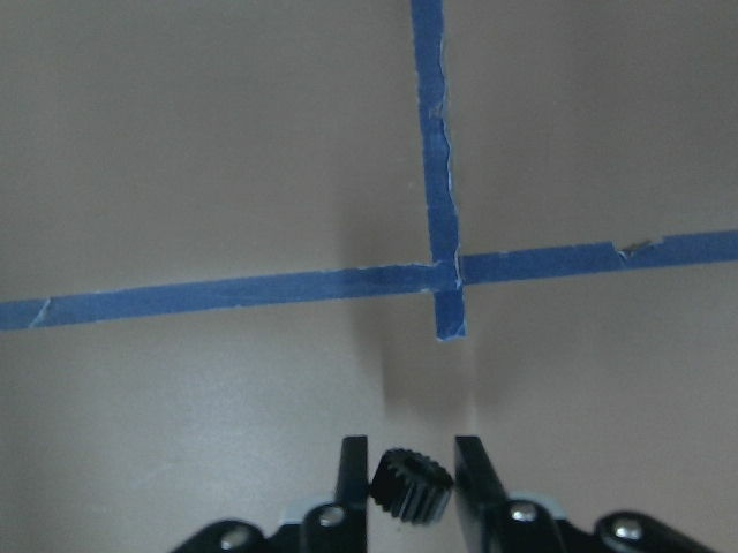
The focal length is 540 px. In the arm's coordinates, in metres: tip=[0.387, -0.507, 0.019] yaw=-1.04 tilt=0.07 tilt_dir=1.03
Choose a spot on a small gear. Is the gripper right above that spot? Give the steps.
Small gear: pixel (411, 486)
Going straight down, the gripper lands at: (410, 469)
Error right in the image ≈ 0.000 m
Error up in the image ≈ 0.002 m
Image right, in the arm's axes = (cos(yaw), sin(yaw)) = (cos(-1.04), sin(-1.04)) = (0.506, -0.862)
Image up, in the arm's axes = (-sin(yaw), cos(yaw)) = (0.862, 0.506)
Move = error right × image right + error up × image up = 0.000 × (0.506, -0.862) + 0.002 × (0.862, 0.506) = (0.002, 0.001) m
Goal = tip + move = (0.387, -0.507) + (0.002, 0.001) = (0.389, -0.506) m
Length of the move = √(0.002² + 0.001²) = 0.002 m
Lined up (within 0.02 m)? 0.002 < 0.02, so yes
